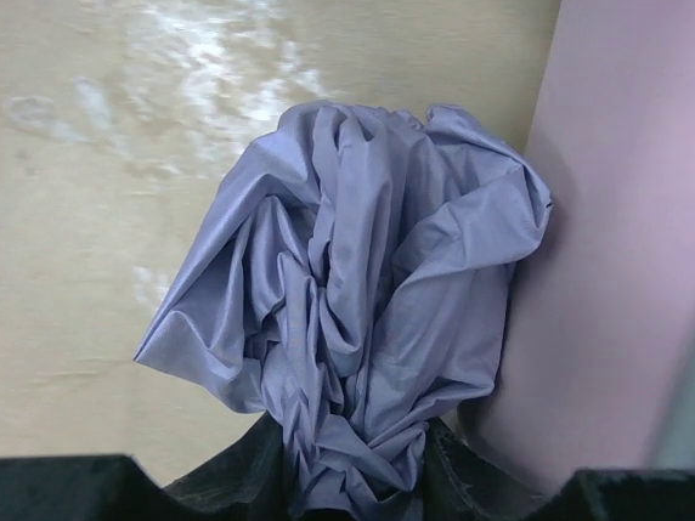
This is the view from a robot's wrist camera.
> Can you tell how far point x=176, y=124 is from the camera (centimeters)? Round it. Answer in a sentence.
Seen from the camera, point x=176, y=124 lies at a depth of 18 centimeters.
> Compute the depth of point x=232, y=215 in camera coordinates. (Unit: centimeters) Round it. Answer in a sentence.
The estimated depth of point x=232, y=215 from the camera is 11 centimeters.
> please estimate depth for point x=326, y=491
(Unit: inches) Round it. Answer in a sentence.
Looking through the camera, point x=326, y=491 is about 4 inches away.
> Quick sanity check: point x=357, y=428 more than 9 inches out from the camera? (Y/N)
N
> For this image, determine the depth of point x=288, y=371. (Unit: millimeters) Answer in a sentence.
In this image, the depth of point x=288, y=371 is roughly 110 millimeters.
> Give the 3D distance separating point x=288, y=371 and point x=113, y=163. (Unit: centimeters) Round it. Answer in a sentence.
Between point x=288, y=371 and point x=113, y=163, the distance is 12 centimeters.
